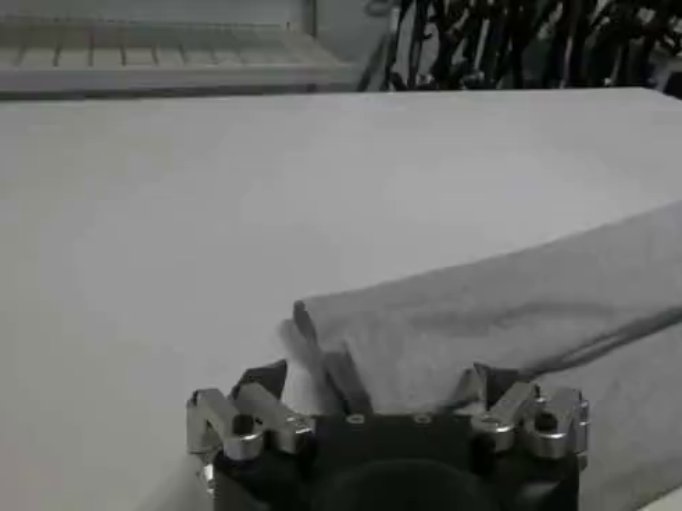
Query: Looking at this photo, what's the depth of point (146,60)?
Result: Around 935 millimeters
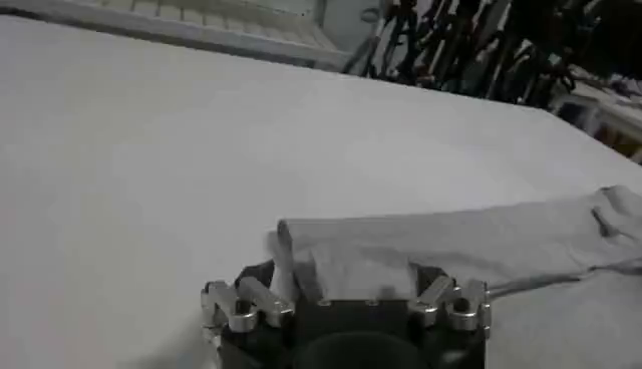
Query: Looking at this photo, what's the depth of the shirt @ (451,241)?
Result: Around 335 millimeters
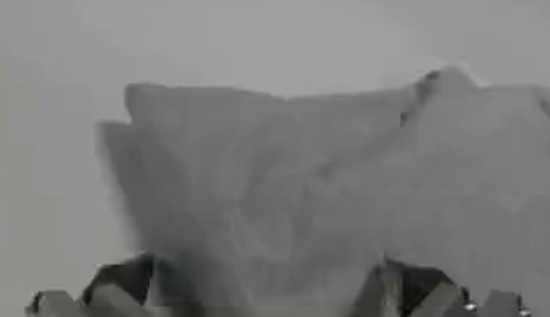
Query: Looking at this photo, what's the depth of the folded shirt @ (425,206)?
Result: Around 326 millimeters
